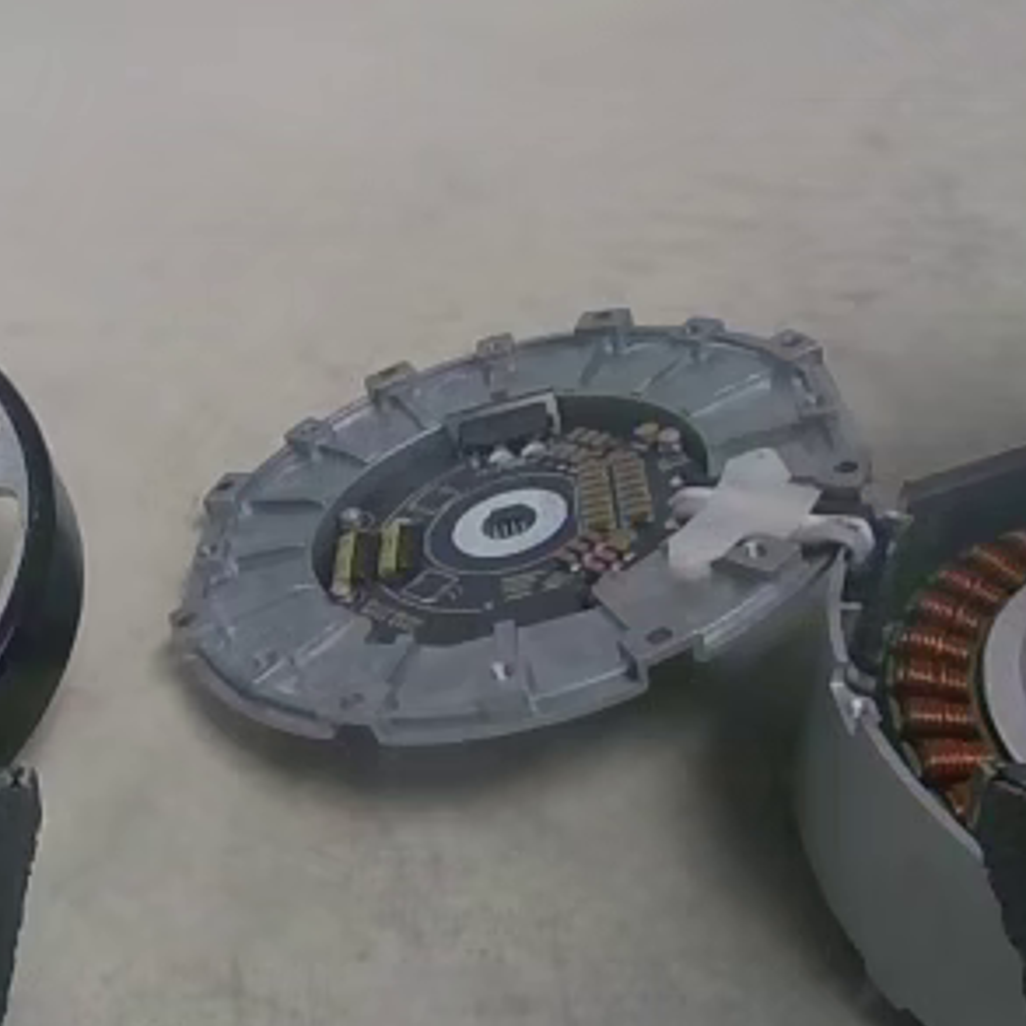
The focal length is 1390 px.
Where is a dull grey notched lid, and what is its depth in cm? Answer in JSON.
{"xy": [439, 569], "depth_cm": 16.9}
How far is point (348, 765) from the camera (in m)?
0.167
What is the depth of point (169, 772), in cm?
16.8
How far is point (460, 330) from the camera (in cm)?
22.8
